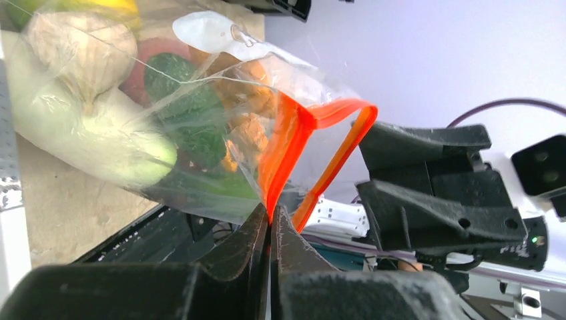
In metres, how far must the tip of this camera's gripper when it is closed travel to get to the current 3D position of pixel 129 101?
0.131

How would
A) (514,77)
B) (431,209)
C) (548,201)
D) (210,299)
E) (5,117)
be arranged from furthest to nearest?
(514,77)
(548,201)
(431,209)
(5,117)
(210,299)

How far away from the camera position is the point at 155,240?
374 mm

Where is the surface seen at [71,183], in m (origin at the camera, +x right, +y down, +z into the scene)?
(-0.202, 0.020, 0.267)

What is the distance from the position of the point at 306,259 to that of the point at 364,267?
0.814m

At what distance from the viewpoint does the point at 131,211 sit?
33.8 centimetres

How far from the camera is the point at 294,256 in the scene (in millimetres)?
80

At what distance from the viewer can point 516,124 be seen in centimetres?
58.0

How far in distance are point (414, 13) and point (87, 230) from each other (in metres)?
0.646

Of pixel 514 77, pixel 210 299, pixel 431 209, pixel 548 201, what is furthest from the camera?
pixel 514 77

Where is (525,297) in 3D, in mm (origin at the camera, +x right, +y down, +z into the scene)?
(531, 302, 633)

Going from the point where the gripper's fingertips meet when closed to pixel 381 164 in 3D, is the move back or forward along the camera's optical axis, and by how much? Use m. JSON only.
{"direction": "forward", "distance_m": 0.096}

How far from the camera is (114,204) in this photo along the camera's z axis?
0.315m

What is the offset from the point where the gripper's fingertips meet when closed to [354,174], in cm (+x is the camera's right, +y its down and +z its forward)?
(18.1, 0.9, 58.9)

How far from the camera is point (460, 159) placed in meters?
0.225

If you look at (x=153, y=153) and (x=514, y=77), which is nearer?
(x=153, y=153)

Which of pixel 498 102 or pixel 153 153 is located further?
pixel 498 102

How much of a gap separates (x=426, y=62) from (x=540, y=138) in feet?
0.900

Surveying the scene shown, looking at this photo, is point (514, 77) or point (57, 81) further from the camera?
point (514, 77)

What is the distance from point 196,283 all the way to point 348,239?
2.612 ft

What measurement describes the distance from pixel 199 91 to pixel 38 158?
0.546ft

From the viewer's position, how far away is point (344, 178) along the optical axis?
0.750 metres

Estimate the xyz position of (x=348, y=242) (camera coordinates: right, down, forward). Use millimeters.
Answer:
(169, 221, 782)

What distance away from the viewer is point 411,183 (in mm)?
234

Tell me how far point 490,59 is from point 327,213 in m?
0.440

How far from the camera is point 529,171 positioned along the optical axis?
223 millimetres

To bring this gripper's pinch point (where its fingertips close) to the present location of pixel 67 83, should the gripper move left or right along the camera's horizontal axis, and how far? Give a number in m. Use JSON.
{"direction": "left", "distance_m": 0.144}
